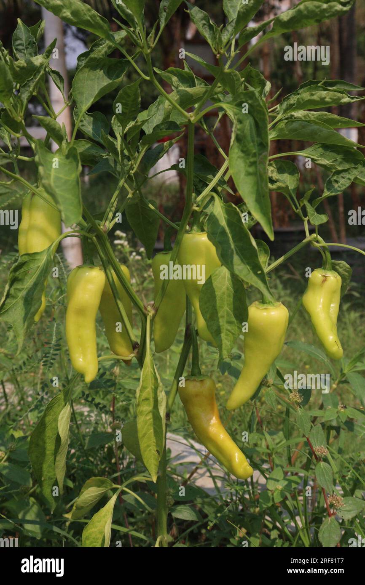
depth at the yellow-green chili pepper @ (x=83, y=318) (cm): 77.0
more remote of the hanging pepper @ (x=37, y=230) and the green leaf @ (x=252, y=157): hanging pepper
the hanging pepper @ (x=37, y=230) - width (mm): 37
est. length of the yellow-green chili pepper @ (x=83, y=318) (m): 0.104
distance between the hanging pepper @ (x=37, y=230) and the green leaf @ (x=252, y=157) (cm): 22.5
